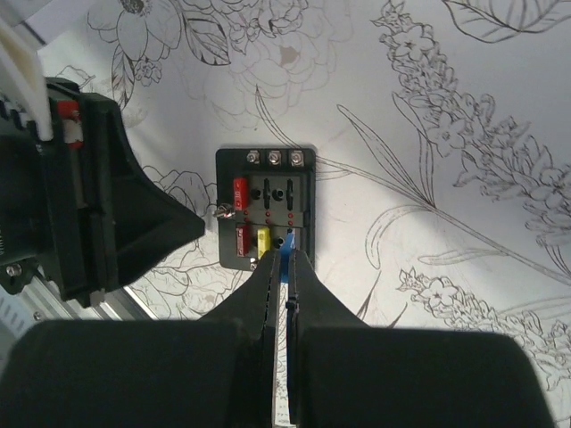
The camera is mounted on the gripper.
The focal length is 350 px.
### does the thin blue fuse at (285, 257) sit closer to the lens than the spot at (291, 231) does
Yes

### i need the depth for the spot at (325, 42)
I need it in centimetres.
The depth is 21 cm.

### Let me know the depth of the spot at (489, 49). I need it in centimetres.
Close to 18 cm.

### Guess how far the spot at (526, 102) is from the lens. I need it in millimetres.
It's about 179 mm away.

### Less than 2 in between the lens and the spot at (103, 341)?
Yes

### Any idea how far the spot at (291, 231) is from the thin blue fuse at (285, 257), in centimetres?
~8 cm

